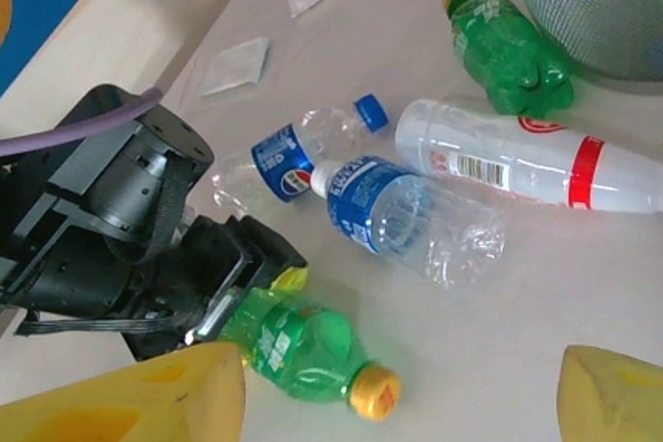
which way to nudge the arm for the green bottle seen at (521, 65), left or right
right
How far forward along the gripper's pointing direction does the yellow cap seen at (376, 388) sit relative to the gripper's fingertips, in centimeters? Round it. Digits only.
19
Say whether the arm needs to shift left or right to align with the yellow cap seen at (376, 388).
left
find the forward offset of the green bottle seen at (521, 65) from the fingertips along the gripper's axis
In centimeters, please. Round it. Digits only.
34
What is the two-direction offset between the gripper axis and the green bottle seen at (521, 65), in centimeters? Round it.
right: 9 / down: 6
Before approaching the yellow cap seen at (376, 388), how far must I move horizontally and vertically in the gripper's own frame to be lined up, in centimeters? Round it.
left: 1 / down: 21
